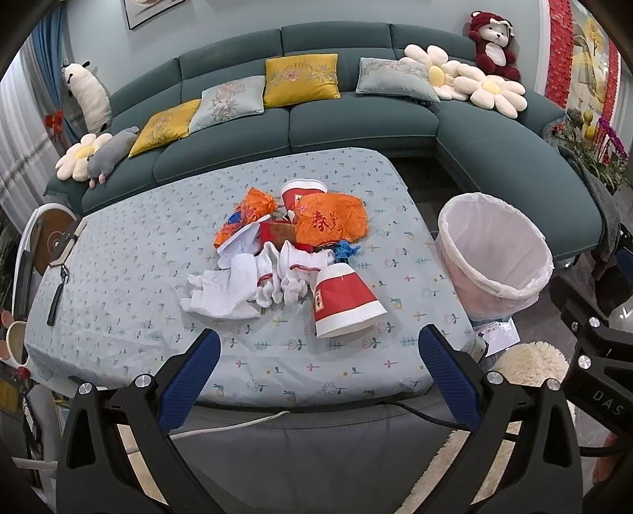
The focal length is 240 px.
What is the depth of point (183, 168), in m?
0.956
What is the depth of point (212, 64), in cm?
109.7
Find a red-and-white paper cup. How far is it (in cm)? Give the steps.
Position in the image: (346, 306)
Edges: (337, 263), (353, 332)
Apparent span = sqrt((353 - 337)^2 + (332 - 263)^2) = 71 px
Actual span: about 9.2 cm
Distance from the camera = focal length * actual span / apparent span = 240 * 9.2 / 71 = 31.1 cm
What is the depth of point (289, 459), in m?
0.208
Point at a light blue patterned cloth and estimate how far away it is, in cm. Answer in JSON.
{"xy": [122, 322], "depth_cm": 34.2}
